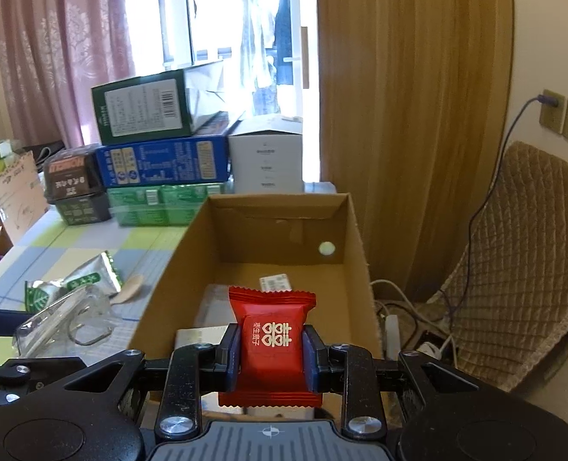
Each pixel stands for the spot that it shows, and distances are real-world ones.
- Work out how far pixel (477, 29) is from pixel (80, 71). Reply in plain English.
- The distance separating pixel (477, 29) and pixel (80, 71) is roughly 173.4 centimetres.
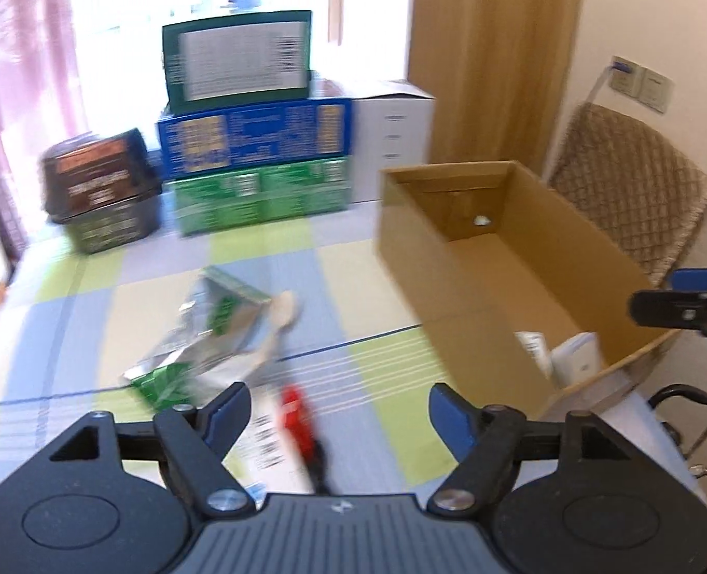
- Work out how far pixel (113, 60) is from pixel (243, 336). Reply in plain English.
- The distance separating pixel (113, 60) and pixel (243, 336) is roughly 145.2 centimetres.
